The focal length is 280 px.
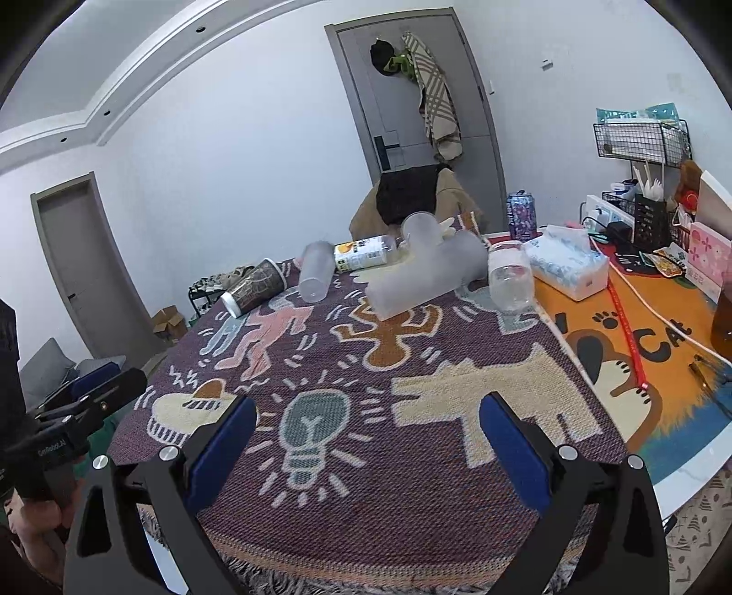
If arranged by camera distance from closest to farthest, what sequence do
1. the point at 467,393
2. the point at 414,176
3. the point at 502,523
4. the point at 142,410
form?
the point at 502,523 < the point at 467,393 < the point at 142,410 < the point at 414,176

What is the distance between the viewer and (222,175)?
5.590 feet

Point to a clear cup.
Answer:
(510, 274)

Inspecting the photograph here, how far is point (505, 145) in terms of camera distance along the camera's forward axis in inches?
53.88

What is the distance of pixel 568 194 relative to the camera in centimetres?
90.9

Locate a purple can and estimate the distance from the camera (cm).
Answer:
(522, 212), 48.7 cm

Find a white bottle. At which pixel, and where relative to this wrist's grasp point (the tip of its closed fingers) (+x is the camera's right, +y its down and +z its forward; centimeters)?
(363, 254), offset (-0.6, -16.2, 46.1)

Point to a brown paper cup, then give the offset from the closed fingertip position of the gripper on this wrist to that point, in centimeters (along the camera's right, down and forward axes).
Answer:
[256,285], offset (-23.7, -9.6, 44.7)

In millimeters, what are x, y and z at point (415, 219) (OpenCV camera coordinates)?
(105, -199, 566)

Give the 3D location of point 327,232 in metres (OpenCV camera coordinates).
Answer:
(-0.270, -0.575, 1.922)

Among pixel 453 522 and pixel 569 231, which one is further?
pixel 569 231

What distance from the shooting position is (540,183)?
1131mm

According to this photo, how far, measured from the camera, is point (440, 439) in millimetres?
224

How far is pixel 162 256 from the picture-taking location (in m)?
2.04

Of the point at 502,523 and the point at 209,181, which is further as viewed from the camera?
the point at 209,181

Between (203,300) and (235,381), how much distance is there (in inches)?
83.11

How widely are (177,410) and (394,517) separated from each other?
349mm

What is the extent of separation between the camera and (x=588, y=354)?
246mm

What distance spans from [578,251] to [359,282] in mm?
411

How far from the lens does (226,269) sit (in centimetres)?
209.7

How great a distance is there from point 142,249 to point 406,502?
9.583 ft

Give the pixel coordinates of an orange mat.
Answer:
(641,338)
